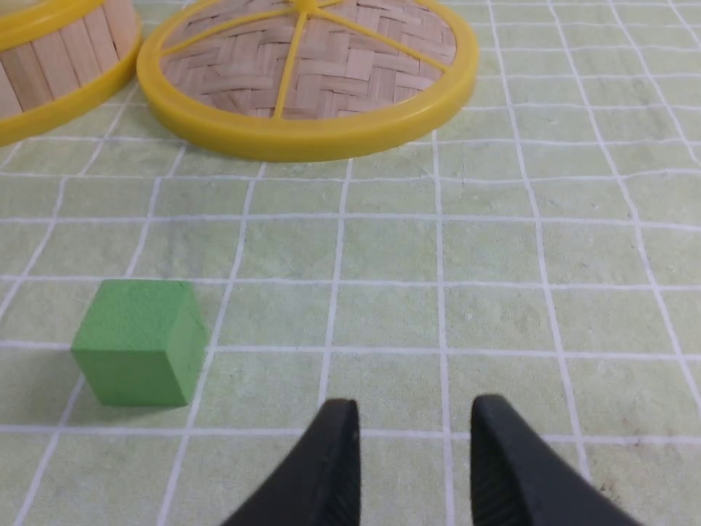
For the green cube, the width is 50mm.
